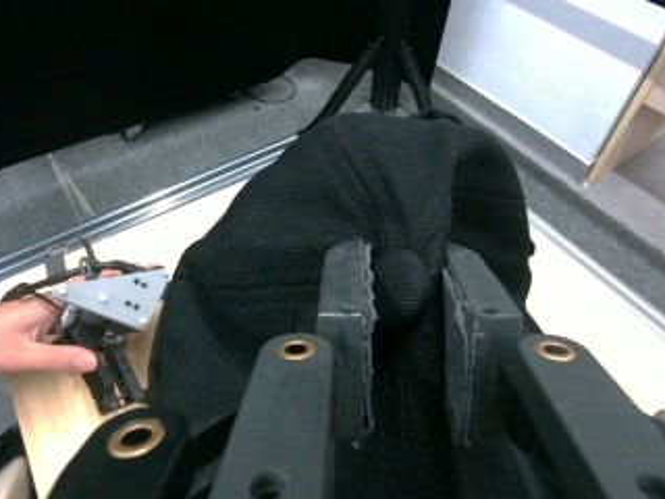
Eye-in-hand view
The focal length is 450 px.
Give me the range from the camera to the black cap at [356, 227]. In m, please.
0.12

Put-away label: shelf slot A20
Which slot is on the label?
Slot A20

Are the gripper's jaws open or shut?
The gripper's jaws are open, with a gap between them.

How much distance separates the camera from point [424, 59] in m?
1.51

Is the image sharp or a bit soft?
The image is a bit soft and grainy, though the main objects are still clear.

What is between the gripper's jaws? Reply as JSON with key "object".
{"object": "part of a black fabric item"}

Measure the straight-line distance from point [424, 59] to the black cap at [356, 227]. In m, please.
1.55

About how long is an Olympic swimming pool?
50 metres

Check whether point [370, 36] lies at a greater depth than point [142, 36]. (Y/N)
Y

